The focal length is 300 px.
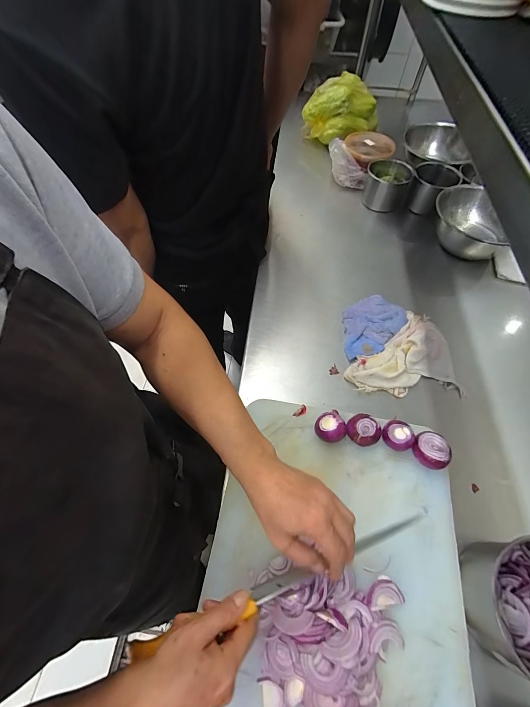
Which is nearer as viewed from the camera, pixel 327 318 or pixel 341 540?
pixel 341 540

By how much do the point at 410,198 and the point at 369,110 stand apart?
43.2 centimetres

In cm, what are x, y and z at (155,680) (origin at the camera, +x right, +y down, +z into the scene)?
(-9.7, 29.0, 26.5)

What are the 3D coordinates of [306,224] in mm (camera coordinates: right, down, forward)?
(118, -366, 844)

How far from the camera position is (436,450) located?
0.458 m

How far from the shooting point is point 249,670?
0.360m

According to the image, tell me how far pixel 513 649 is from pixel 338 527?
26.8 centimetres

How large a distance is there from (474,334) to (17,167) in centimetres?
84.0

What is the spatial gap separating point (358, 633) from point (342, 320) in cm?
51.4

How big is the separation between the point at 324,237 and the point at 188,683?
82.5 centimetres

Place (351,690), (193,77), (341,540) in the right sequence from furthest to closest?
1. (193,77)
2. (351,690)
3. (341,540)

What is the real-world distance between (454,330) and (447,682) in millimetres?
633

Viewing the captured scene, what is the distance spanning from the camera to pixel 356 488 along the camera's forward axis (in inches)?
18.31

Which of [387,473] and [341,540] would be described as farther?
[387,473]

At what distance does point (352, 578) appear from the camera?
398mm

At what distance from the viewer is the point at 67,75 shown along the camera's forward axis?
320 mm

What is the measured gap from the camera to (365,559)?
417 mm

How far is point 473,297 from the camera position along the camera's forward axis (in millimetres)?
704

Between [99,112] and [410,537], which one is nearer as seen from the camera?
[99,112]

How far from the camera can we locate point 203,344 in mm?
359

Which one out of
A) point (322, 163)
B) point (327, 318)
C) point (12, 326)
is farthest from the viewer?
point (322, 163)

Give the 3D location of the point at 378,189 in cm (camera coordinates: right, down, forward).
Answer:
(31.7, -45.7, 83.1)

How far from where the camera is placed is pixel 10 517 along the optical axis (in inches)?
6.68
